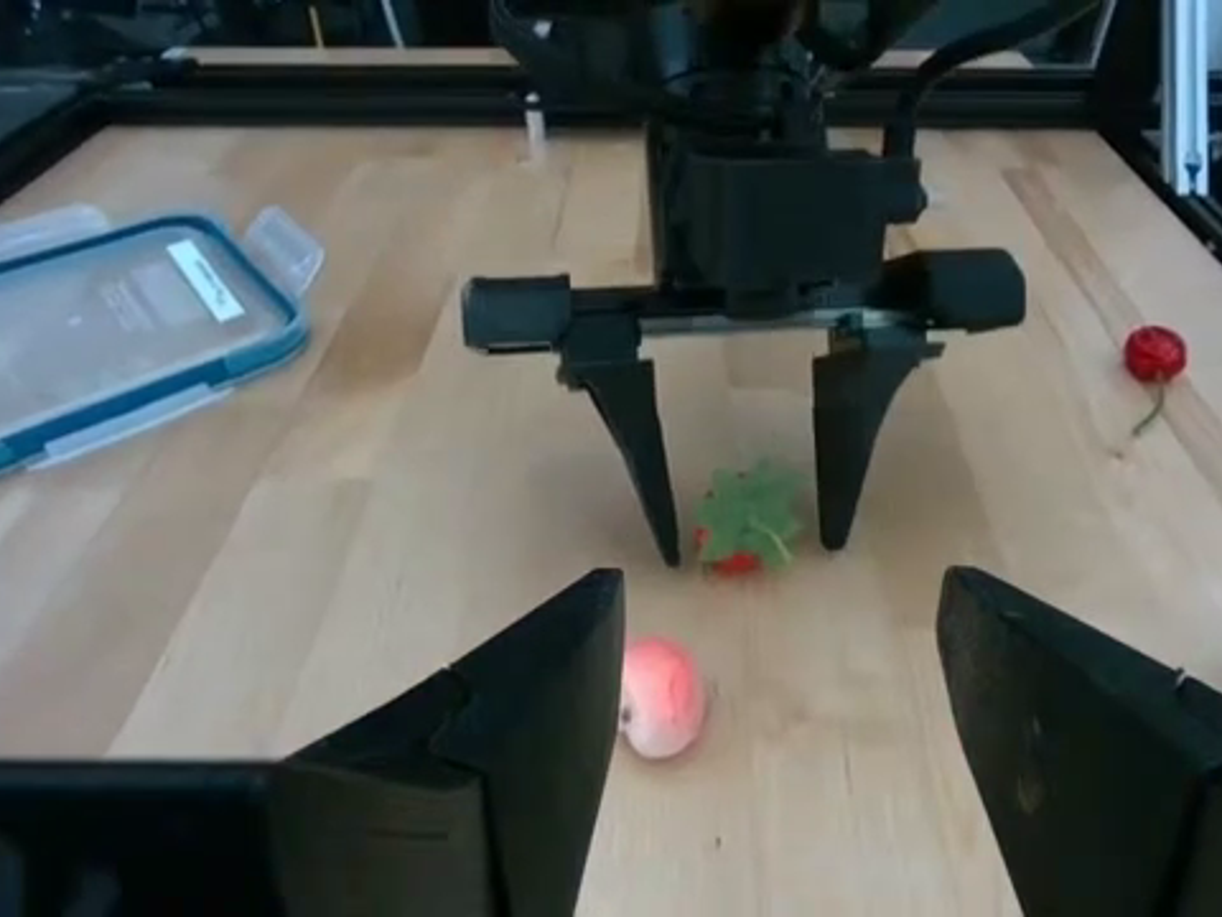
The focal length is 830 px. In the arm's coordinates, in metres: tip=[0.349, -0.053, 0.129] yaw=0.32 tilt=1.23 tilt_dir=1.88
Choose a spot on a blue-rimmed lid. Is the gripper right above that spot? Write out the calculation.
Blue-rimmed lid: at (62, 345)
Where the gripper would land: below the picture
Error right in the picture ≈ -0.299 m
Error up in the picture ≈ 0.251 m
Picture right, in the arm's axes = (cos(yaw), sin(yaw)) = (cos(0.32), sin(0.32)) = (0.949, 0.315)
Picture up, in the arm's axes = (-sin(yaw), cos(yaw)) = (-0.315, 0.949)
Move = error right × picture right + error up × picture up = -0.299 × (0.949, 0.315) + 0.251 × (-0.315, 0.949) = (-0.363, 0.144) m
New position = tip + move = (0.349, -0.053) + (-0.363, 0.144) = (-0.014, 0.091) m
Distance to move = √((-0.363)² + 0.144²) = 0.391 m
Lined up (within 0.02 m)? 0.391 ≥ 0.02, so no
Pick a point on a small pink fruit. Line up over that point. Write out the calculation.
Small pink fruit: at (660, 691)
Where the gripper would land: below the picture
Error right in the picture ≈ -0.018 m
Error up in the picture ≈ 0.064 m
Picture right, in the arm's axes = (cos(yaw), sin(yaw)) = (cos(0.32), sin(0.32)) = (0.949, 0.315)
Picture up, in the arm's axes = (-sin(yaw), cos(yaw)) = (-0.315, 0.949)
Move = error right × picture right + error up × picture up = -0.018 × (0.949, 0.315) + 0.064 × (-0.315, 0.949) = (-0.037, 0.055) m
New position = tip + move = (0.349, -0.053) + (-0.037, 0.055) = (0.312, 0.002) m
Distance to move = √((-0.037)² + 0.055²) = 0.066 m
Lined up already (within 0.02 m)? 0.066 ≥ 0.02, so no
